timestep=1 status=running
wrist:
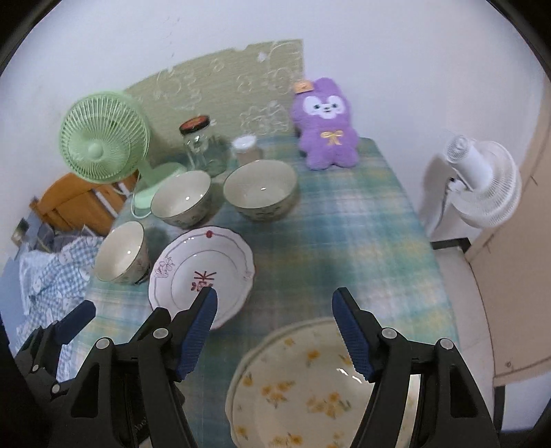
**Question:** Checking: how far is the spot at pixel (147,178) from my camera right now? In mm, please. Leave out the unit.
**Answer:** 471

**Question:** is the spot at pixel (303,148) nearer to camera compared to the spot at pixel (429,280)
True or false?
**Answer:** false

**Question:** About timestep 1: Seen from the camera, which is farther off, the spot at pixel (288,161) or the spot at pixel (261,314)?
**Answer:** spot at pixel (288,161)

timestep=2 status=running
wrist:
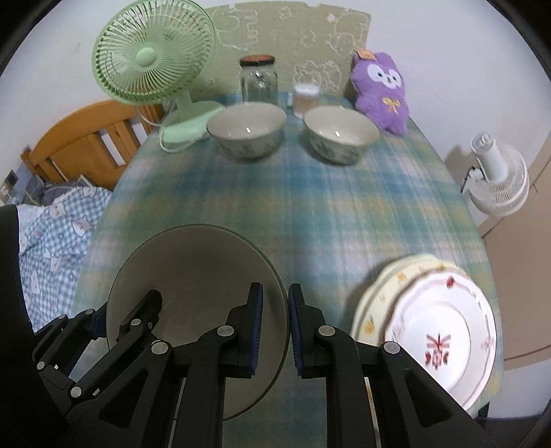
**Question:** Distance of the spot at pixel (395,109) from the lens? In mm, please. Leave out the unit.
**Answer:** 348

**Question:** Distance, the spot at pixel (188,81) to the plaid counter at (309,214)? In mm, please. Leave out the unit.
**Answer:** 313

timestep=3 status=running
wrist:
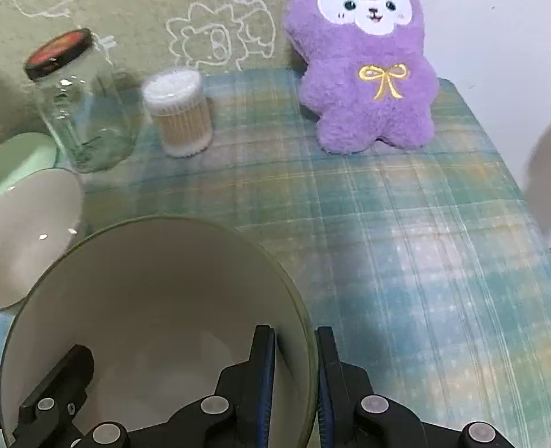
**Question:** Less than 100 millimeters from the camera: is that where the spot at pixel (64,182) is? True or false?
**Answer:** false

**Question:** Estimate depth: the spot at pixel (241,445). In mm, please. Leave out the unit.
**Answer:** 65

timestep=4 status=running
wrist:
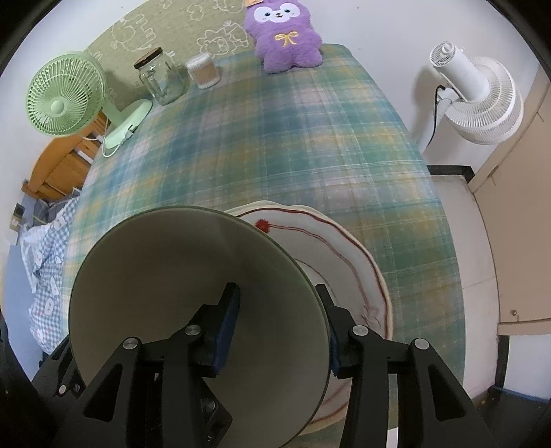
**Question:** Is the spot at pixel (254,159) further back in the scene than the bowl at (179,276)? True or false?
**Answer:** true

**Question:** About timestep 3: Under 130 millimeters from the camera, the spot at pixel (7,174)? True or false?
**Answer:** false

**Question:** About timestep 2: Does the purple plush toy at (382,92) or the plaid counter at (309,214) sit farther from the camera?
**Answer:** purple plush toy

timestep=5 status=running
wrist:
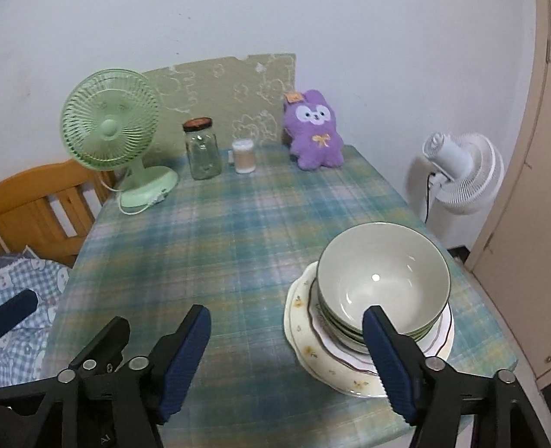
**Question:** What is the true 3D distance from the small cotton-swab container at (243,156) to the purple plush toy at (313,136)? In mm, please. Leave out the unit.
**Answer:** 174

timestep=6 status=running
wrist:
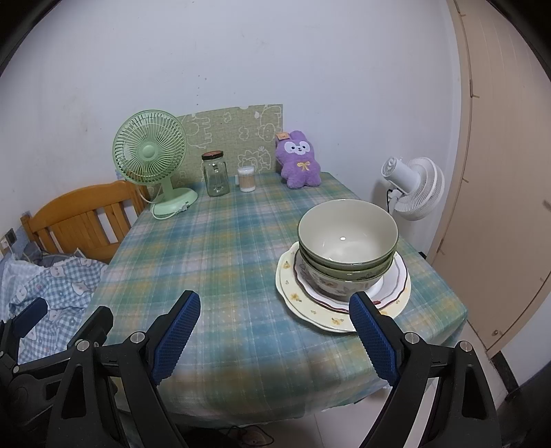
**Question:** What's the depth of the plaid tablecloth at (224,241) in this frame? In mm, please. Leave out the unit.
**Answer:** 464

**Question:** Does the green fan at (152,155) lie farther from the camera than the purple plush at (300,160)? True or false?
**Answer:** false

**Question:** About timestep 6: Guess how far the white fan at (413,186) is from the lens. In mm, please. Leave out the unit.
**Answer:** 710

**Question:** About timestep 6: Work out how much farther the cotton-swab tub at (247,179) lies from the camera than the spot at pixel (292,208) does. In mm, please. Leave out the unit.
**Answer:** 93

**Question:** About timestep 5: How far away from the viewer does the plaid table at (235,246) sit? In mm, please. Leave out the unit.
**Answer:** 448

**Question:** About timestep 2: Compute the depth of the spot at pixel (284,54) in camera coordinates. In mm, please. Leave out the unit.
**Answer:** 378

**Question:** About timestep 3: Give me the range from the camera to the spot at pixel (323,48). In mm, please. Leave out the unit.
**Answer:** 281

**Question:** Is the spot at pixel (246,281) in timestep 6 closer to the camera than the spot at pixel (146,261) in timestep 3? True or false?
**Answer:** false

